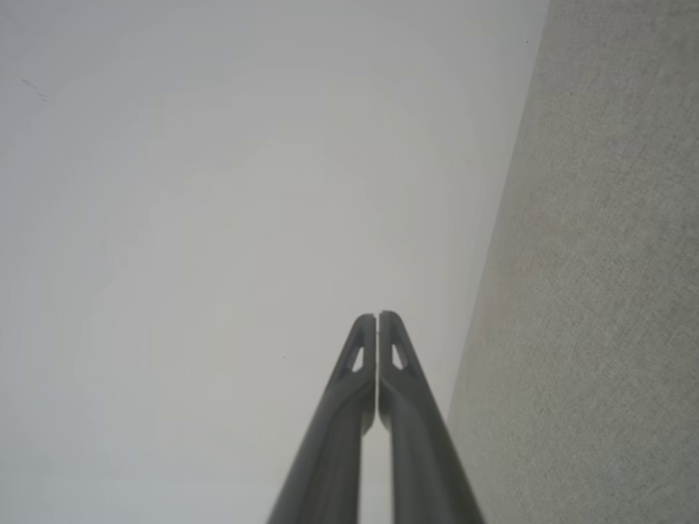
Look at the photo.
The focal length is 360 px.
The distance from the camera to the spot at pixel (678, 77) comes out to 14.7 cm.
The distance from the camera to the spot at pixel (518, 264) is 31.6 cm.
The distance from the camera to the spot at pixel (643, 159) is 16.7 cm.
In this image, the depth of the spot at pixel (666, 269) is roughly 15.0 cm.
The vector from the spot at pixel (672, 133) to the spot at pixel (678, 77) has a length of 2.5 cm.
